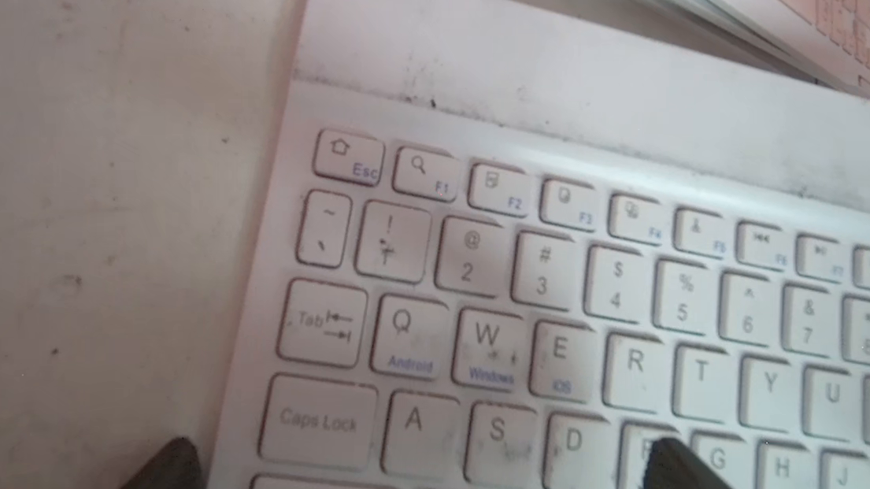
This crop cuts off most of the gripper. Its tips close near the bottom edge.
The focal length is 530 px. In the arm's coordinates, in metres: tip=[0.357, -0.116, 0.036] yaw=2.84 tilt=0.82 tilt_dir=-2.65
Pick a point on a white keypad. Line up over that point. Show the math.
White keypad: pixel (725, 347)
Going straight down, the gripper lands at: (382, 448)
Error right in the picture: about 0.079 m
Error up in the picture: about 0.013 m
Picture right, in the arm's axes = (cos(yaw), sin(yaw)) = (cos(2.84), sin(2.84)) = (-0.955, 0.297)
Picture up, in the arm's axes = (-sin(yaw), cos(yaw)) = (-0.297, -0.955)
Move = error right * picture right + error up * picture up = 0.079 * (-0.955, 0.297) + 0.013 * (-0.297, -0.955) = (-0.079, 0.011) m
New position = tip + move = (0.357, -0.116) + (-0.079, 0.011) = (0.278, -0.105) m
Distance to move = sqrt((-0.079)^2 + 0.011^2) = 0.080 m
Lined up to begin with (within 0.02 m)? 0.080 >= 0.02, so no
